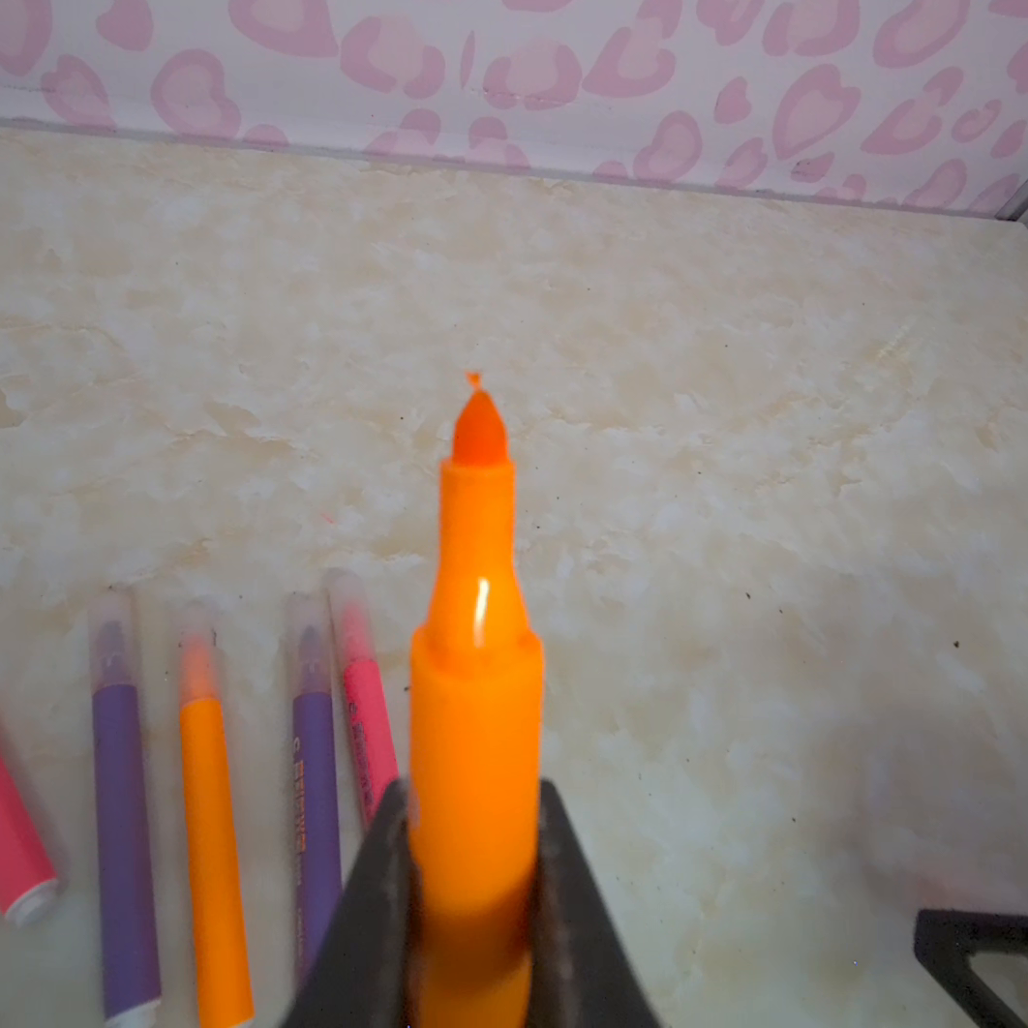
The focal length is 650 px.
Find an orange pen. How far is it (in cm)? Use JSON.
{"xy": [473, 816], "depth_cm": 6.8}
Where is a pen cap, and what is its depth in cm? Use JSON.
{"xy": [112, 610], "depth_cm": 26.0}
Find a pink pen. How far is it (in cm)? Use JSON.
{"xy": [370, 731], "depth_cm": 24.7}
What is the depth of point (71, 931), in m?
0.21
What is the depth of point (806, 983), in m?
0.24
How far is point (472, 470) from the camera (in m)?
0.07
